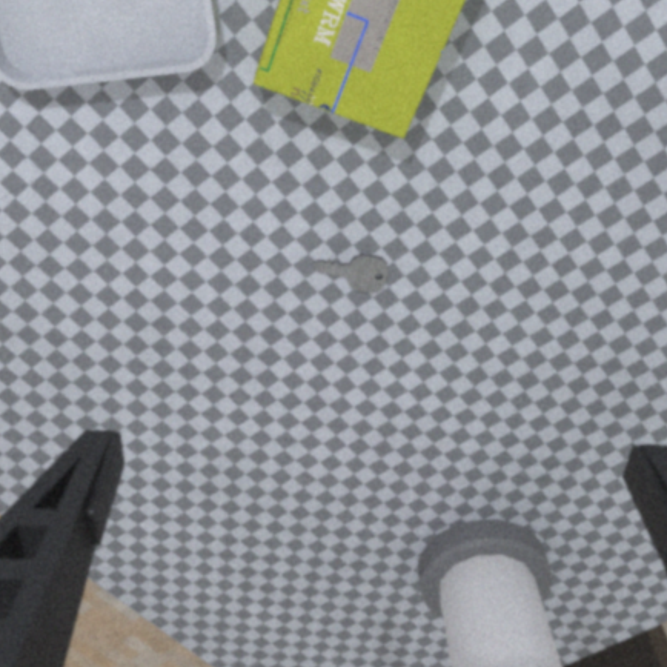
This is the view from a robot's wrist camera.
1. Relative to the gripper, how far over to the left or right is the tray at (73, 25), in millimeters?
121 millimeters to the left.
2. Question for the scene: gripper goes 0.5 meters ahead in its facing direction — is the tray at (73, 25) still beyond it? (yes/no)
No
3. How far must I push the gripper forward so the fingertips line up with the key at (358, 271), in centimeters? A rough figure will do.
29 centimeters ahead.
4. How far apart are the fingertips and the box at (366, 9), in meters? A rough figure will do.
That's about 0.27 meters.
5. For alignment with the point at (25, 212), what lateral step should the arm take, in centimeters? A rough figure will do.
Just about 16 centimeters to the left.
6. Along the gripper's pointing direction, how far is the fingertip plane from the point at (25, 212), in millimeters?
Something like 290 millimeters.
